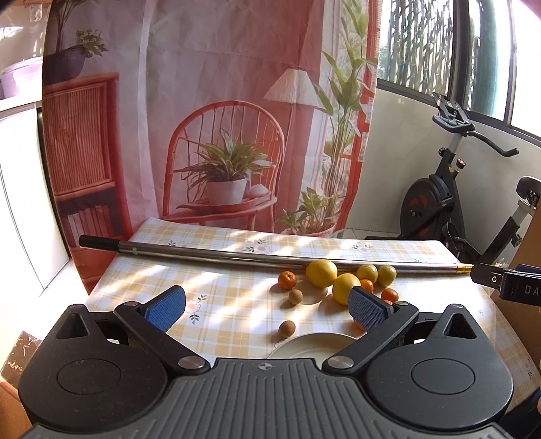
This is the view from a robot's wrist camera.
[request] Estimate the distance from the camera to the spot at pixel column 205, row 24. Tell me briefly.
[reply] Maybe 488 millimeters.
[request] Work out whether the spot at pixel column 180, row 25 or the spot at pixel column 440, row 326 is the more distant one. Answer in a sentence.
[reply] It would be the spot at pixel column 180, row 25.
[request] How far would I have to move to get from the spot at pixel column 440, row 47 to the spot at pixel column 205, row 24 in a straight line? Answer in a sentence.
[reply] That's roughly 1681 millimeters.
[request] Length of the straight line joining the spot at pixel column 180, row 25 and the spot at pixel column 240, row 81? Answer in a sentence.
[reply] That's roughly 243 millimeters.
